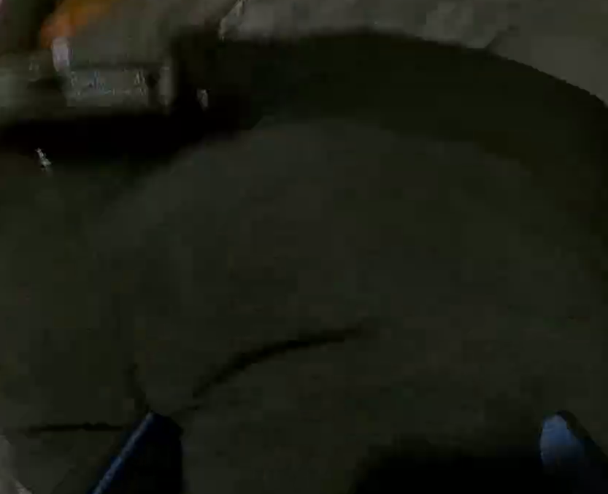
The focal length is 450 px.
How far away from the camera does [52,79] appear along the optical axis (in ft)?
0.55

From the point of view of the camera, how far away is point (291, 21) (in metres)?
0.44

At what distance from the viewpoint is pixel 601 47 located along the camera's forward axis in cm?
29.9

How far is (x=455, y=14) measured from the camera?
369mm

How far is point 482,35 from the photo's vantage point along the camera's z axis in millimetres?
345

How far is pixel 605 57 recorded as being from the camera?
29.5 cm

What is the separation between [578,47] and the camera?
0.31 m

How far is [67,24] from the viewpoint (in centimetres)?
69.5

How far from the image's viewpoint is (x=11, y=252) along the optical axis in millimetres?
182
